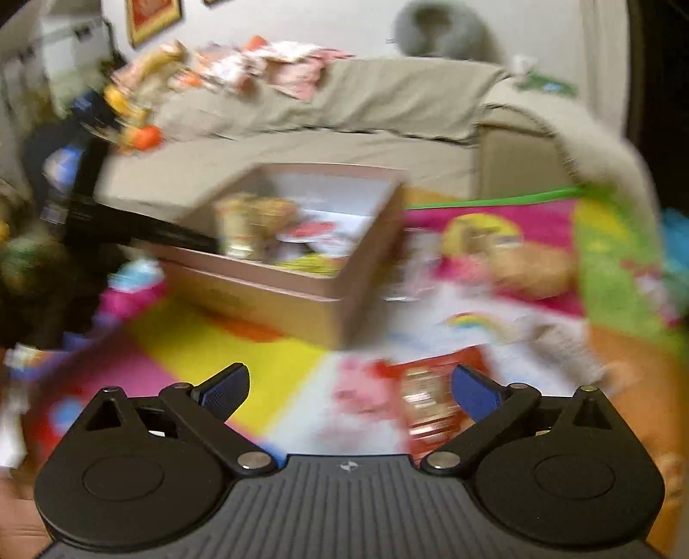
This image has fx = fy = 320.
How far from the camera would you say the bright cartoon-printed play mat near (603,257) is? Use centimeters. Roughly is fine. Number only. 30
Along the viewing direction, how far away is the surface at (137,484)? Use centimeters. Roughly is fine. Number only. 4
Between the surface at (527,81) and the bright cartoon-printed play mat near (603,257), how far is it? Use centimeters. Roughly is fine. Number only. 73
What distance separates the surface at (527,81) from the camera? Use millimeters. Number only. 690
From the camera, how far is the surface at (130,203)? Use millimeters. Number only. 893
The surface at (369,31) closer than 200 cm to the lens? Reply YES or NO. YES
